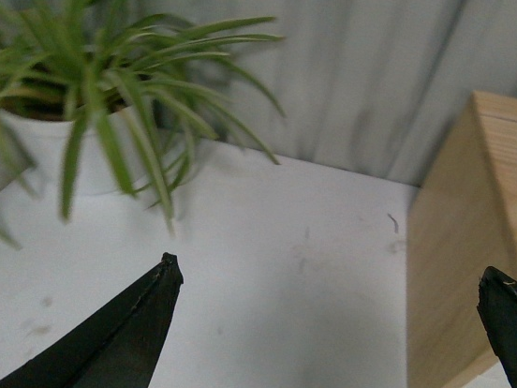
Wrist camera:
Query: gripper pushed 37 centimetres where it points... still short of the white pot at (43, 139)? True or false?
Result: False.
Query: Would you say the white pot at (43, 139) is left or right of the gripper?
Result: Left.
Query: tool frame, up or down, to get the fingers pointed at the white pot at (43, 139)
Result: Down.
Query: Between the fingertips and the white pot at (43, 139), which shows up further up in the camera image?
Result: The white pot at (43, 139).
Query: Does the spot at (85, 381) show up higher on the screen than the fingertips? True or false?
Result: False.
